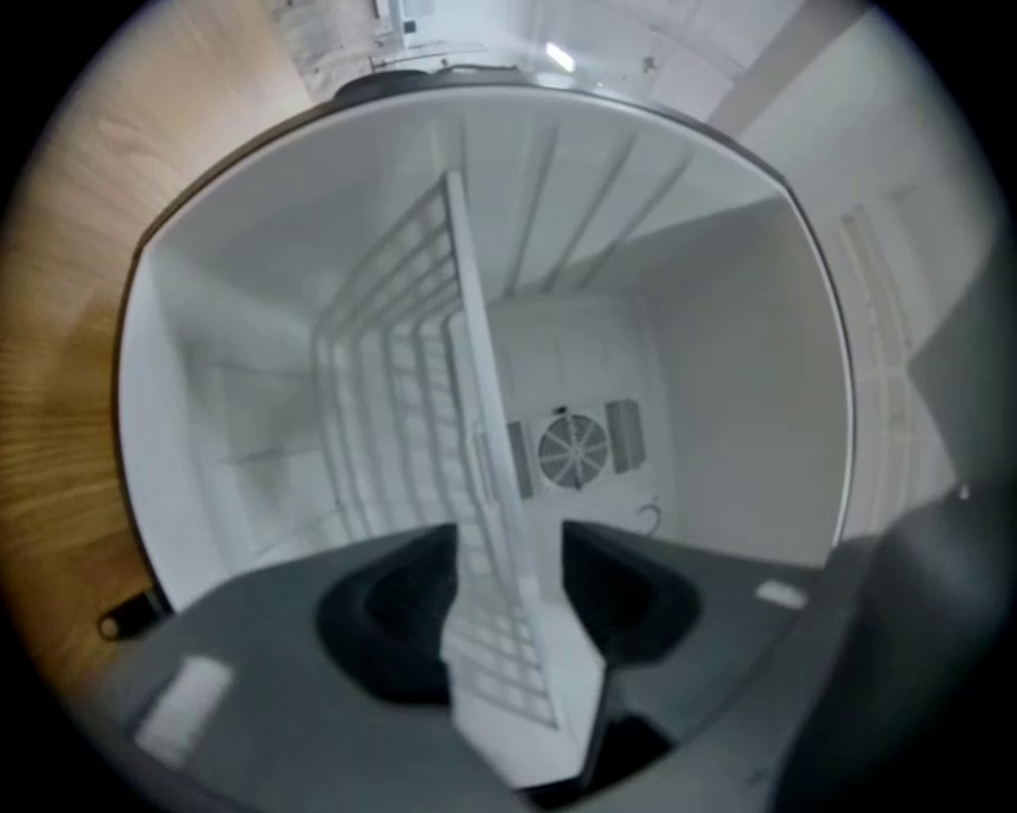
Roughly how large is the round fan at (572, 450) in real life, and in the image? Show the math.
True size ≈ 8.2 cm
Opposite edges: (551, 482), (593, 420)
Apparent size = √((593 - 551)² + (482 - 420)²) = 75 px
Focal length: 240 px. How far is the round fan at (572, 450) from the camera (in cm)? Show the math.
Distance = focal length · true size / apparent size = 240 · 8.2 / 75 = 26.2 cm
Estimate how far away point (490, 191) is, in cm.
10.1
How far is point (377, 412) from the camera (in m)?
0.230
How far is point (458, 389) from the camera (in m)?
0.241
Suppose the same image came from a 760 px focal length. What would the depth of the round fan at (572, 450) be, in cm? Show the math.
Distance = focal length · true size / apparent size = 760 · 8.2 / 75 = 83.1 cm
